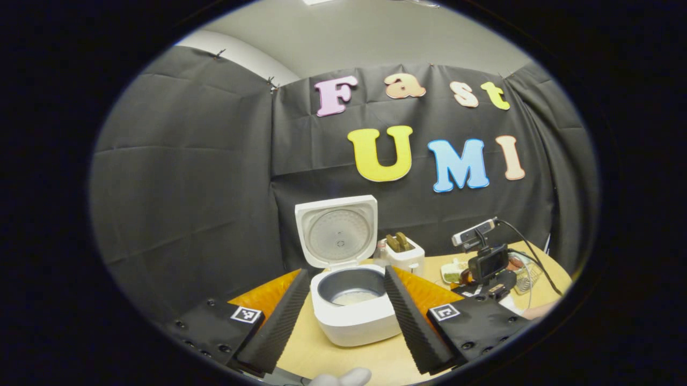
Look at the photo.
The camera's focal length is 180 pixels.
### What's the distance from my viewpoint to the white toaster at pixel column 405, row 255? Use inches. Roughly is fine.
I'd say 23in.

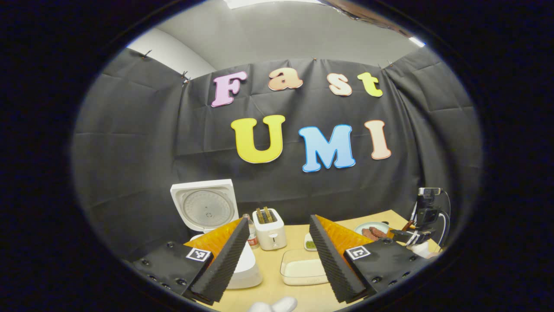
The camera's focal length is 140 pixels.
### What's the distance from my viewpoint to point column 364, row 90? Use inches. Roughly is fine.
I'd say 32in.

